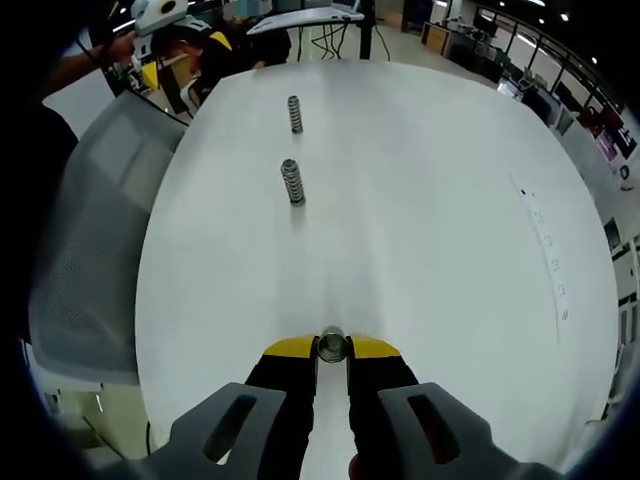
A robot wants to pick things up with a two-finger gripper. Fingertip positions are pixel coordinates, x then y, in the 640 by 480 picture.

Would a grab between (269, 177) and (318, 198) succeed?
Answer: Yes

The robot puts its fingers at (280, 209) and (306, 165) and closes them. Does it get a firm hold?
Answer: Yes

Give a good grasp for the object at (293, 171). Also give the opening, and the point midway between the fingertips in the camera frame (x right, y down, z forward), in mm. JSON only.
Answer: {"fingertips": [[284, 198], [303, 174]], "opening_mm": 33, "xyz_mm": [-32, -56, 195]}

